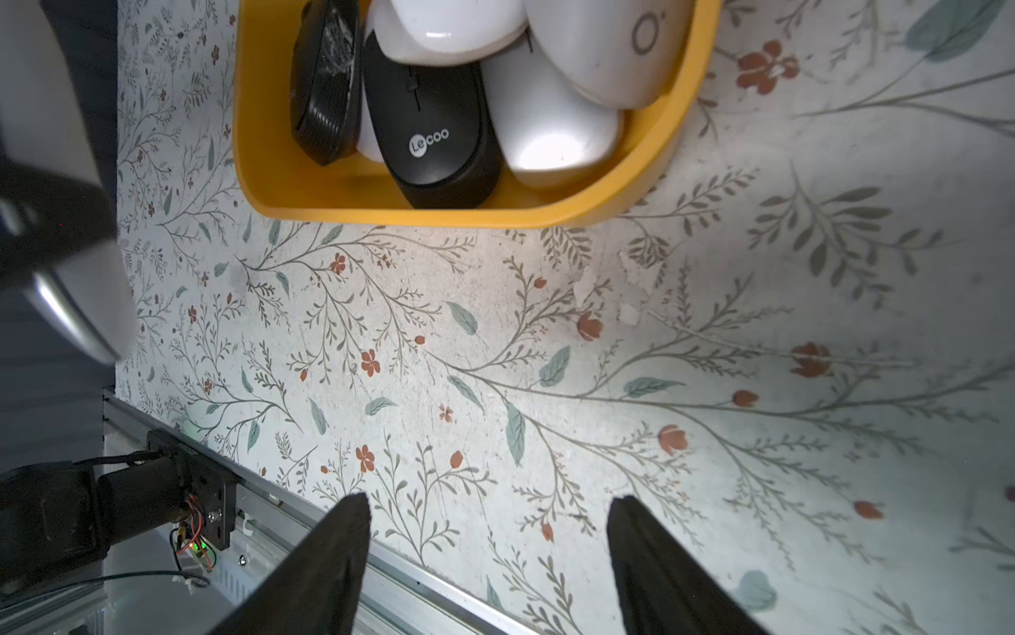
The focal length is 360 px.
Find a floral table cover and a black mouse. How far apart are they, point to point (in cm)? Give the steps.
Floral table cover: at (741, 355), depth ≈ 14.5 cm
Black mouse: at (424, 102), depth ≈ 17.0 cm
Difference across the image ≈ 17.4 cm
Depth difference = 17.0 - 14.5 = 2.5 cm
Distance = √(difference across the image² + depth difference²) = √(17.4² + 2.5²) = 17.6 cm
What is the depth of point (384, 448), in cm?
24.7
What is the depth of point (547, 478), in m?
0.188
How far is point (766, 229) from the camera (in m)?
0.140
